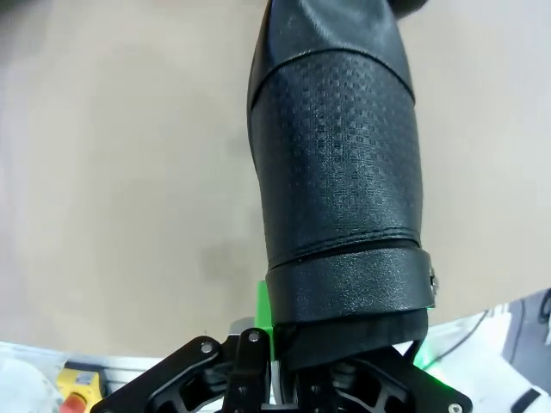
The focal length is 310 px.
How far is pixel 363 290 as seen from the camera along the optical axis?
0.270ft

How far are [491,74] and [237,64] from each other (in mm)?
268

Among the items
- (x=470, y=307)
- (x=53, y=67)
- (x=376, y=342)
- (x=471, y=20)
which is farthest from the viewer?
(x=470, y=307)

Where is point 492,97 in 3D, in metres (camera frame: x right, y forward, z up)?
(0.234, 0.263, 0.125)

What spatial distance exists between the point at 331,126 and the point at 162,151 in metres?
0.19

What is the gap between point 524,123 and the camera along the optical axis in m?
0.27

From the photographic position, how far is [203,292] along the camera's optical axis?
0.27 meters

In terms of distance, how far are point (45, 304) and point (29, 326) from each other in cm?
4.7

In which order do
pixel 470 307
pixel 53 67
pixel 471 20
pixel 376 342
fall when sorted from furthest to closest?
pixel 470 307 → pixel 471 20 → pixel 53 67 → pixel 376 342

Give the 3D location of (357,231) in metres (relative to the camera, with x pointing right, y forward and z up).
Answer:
(0.023, 0.087, -0.005)

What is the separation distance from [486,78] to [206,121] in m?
0.29

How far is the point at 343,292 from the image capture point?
0.274 ft

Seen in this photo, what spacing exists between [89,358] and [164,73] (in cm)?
44.5

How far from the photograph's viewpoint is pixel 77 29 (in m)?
0.21

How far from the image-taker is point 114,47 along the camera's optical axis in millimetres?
221

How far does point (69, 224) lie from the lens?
0.797 ft

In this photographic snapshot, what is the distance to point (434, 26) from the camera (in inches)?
9.63

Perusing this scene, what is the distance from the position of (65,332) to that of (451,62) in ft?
1.58

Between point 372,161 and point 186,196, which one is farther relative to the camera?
point 186,196

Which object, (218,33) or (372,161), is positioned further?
(218,33)

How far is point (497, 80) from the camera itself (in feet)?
0.85

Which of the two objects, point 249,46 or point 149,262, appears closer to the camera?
point 249,46

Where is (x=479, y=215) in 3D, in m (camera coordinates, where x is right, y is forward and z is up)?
(0.216, 0.283, -0.002)
